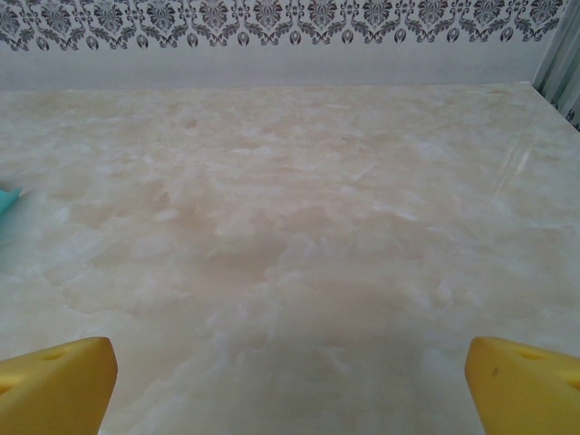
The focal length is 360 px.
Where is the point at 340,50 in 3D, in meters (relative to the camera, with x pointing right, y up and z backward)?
(0.059, 0.200, -0.415)

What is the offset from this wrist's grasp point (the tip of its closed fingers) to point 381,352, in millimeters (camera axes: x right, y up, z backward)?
(47, -33, -93)

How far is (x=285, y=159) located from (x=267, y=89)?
14.0 centimetres

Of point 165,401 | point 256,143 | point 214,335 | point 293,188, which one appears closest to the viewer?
point 165,401

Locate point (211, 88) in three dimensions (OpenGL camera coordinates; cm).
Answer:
(-9.2, 15.5, -41.4)

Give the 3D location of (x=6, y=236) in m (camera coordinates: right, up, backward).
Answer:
(-0.203, -0.011, -0.253)

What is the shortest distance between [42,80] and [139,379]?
1.432ft

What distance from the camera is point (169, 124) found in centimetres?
35.7

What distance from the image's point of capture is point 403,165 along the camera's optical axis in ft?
0.983

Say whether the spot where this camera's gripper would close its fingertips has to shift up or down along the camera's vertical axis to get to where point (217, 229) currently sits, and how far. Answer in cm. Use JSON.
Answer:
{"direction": "up", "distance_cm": 2.9}

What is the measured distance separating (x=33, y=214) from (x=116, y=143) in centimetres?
10.0

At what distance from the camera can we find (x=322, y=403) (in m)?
0.169

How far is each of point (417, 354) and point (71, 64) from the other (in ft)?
1.606

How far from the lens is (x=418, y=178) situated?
0.940 feet

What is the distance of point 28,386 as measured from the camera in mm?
66

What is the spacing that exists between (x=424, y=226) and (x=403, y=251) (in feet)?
0.098

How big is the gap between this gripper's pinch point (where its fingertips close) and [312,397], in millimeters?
93

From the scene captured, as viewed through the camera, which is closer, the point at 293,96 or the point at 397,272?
the point at 397,272

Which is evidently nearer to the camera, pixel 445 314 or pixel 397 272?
pixel 445 314

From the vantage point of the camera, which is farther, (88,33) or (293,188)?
(88,33)

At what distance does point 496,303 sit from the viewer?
205 mm

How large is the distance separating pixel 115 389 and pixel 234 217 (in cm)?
12.9

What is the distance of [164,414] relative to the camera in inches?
6.58

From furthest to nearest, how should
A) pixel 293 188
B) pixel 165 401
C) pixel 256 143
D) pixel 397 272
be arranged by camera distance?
1. pixel 256 143
2. pixel 293 188
3. pixel 397 272
4. pixel 165 401

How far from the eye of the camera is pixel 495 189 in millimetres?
275

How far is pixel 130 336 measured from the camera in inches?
7.72

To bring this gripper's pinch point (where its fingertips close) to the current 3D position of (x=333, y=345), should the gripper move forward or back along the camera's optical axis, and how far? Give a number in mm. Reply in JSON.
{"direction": "forward", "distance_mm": 96}
